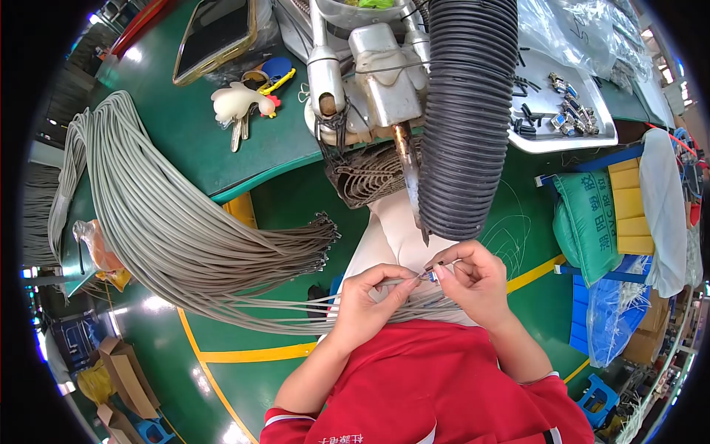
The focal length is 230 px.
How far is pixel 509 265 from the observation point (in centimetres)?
89.9

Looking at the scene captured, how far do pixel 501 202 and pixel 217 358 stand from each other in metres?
1.624

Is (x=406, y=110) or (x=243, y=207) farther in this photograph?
(x=243, y=207)

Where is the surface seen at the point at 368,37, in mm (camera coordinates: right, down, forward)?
(-2, -111, 96)

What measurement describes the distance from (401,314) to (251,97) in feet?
1.260

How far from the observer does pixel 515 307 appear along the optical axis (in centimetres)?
96.3

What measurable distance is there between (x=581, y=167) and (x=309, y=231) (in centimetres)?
131.9

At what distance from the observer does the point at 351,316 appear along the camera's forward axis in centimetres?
23.2

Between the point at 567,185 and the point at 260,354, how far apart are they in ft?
4.895

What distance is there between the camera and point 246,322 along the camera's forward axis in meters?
0.302

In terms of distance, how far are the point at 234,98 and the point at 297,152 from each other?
78 millimetres

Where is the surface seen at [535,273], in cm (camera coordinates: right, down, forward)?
(81.1, 22.0, 89.6)

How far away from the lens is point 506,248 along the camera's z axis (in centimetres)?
90.0

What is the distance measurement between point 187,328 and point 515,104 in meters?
1.517

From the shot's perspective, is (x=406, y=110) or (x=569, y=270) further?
(x=569, y=270)

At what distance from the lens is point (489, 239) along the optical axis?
0.913 metres

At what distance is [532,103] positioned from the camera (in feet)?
0.565

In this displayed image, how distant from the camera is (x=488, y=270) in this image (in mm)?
203

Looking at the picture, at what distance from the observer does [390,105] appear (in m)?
0.122

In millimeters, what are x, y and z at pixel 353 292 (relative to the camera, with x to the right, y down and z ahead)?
(-18, 67, 232)
